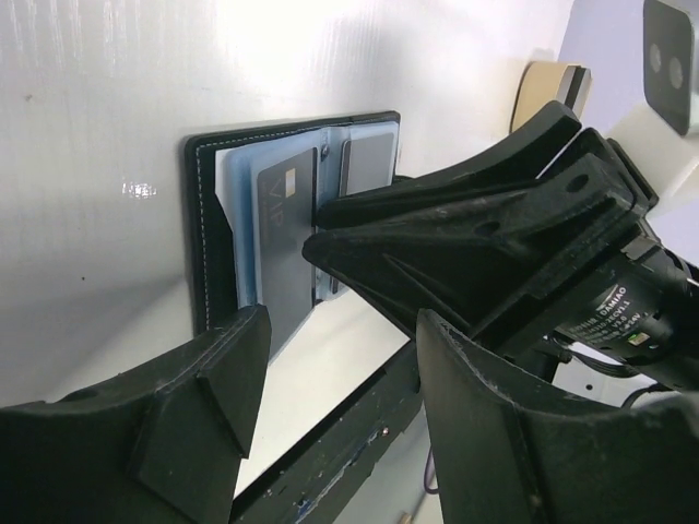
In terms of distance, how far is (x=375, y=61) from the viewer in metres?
0.226

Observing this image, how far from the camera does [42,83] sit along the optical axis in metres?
0.104

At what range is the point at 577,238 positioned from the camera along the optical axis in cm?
14.9

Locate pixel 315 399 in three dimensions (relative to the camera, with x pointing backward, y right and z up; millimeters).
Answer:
(-291, -27, -90)

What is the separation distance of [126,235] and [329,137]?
100 mm

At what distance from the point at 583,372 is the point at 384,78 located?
0.383m

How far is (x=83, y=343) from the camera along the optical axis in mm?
134

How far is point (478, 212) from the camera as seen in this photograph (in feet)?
0.554

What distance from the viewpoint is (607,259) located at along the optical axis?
15.0 centimetres

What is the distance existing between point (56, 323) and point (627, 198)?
183 millimetres

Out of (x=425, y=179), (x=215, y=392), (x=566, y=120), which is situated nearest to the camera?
(x=215, y=392)

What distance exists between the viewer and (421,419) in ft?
1.973

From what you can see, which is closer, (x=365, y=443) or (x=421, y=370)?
(x=421, y=370)

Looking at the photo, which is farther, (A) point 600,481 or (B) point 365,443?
(B) point 365,443

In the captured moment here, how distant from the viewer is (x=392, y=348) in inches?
15.71

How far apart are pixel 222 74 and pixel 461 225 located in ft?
0.341

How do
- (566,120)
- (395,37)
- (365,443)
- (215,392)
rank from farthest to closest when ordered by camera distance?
(365,443) > (395,37) > (566,120) > (215,392)

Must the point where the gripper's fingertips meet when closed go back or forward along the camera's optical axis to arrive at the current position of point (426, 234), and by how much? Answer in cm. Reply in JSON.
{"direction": "forward", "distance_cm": 2.4}

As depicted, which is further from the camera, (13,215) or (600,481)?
(13,215)

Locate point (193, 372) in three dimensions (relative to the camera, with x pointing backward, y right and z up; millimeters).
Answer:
(-86, -32, -22)

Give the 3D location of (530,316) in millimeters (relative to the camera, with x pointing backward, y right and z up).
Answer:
(-172, 71, -20)

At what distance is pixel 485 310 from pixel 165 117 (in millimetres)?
141

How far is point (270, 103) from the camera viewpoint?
0.561 ft

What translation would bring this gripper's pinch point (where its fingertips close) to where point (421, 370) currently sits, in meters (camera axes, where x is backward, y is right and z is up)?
(0.017, 0.025, -0.016)

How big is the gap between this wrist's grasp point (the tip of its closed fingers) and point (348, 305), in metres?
0.140

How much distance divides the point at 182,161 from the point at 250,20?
5.6 centimetres

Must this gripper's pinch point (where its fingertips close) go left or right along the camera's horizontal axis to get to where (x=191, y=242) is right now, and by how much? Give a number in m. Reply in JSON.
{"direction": "left", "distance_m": 0.056}
